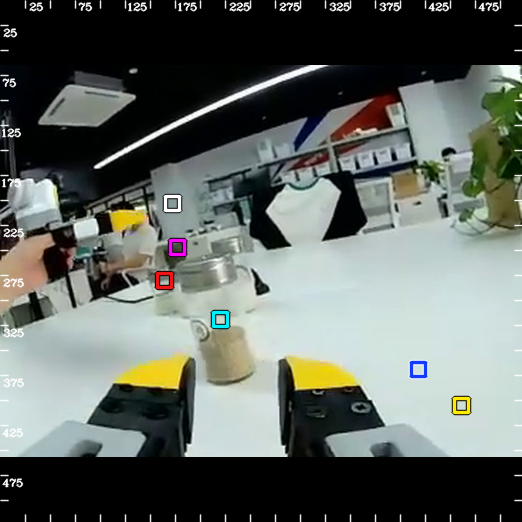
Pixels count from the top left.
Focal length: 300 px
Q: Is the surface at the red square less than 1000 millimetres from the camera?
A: yes
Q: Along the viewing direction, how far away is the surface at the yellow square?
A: The surface at the yellow square sits 157 millimetres from the camera.
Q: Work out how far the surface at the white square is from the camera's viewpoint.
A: The range from the camera to the surface at the white square is 5549 millimetres.
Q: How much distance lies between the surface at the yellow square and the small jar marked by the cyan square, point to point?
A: Going straight from the surface at the yellow square to the small jar marked by the cyan square covers 214 millimetres.
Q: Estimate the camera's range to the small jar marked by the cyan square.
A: The distance from the camera to the small jar marked by the cyan square is 267 millimetres.
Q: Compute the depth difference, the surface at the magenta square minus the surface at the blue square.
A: The depth gap between the surface at the blue square and the farther surface at the magenta square is 3618 millimetres.
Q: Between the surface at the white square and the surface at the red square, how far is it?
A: The estimated distance from the surface at the white square to the surface at the red square is 5357 millimetres.
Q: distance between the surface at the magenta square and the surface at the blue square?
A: A straight line from the surface at the magenta square to the surface at the blue square would be 3829 millimetres long.
